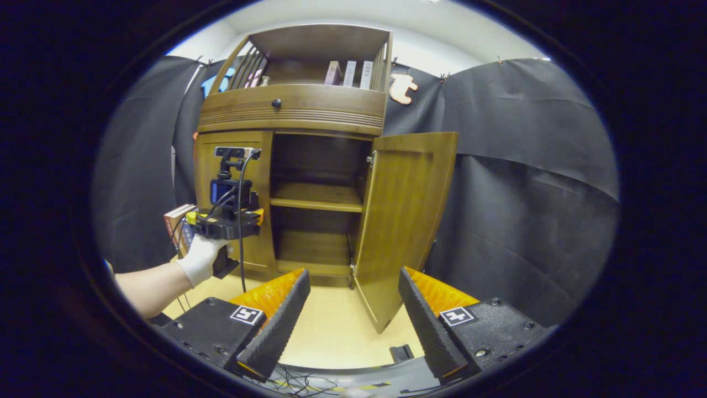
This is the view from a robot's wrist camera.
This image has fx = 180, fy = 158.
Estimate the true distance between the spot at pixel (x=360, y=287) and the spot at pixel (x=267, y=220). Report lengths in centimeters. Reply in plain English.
The vector from the spot at pixel (x=360, y=287) to the spot at pixel (x=267, y=220) has a length of 36.4cm.
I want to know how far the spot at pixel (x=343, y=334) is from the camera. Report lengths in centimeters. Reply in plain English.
The estimated depth of the spot at pixel (x=343, y=334) from the camera is 38.3cm.
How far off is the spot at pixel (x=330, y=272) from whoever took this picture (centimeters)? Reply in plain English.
From where the picture was taken, the spot at pixel (x=330, y=272) is about 56.9cm away.
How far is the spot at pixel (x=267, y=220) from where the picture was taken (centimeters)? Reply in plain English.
The camera depth at the spot at pixel (x=267, y=220) is 44.9cm.
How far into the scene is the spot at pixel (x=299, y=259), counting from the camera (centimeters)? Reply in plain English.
In camera coordinates, the spot at pixel (x=299, y=259) has a depth of 61.2cm.
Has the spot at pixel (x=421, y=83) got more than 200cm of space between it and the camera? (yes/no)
No
